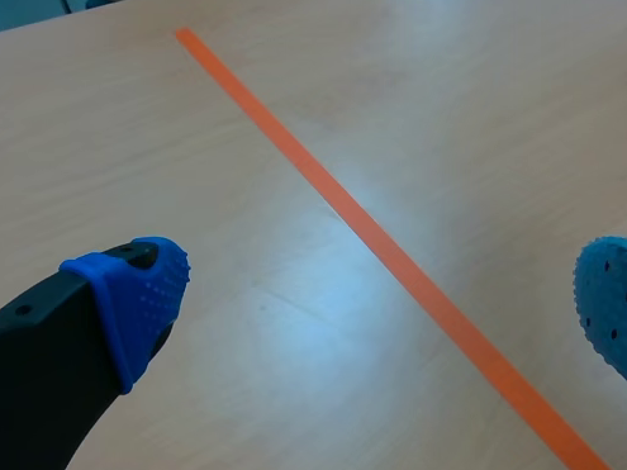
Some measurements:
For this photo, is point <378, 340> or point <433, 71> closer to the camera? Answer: Point <378, 340>
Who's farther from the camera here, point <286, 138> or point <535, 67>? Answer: Point <535, 67>
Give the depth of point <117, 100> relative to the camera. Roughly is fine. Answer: ~0.47 m
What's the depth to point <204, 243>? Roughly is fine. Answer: ~0.37 m
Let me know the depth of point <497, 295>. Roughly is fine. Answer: ~0.34 m
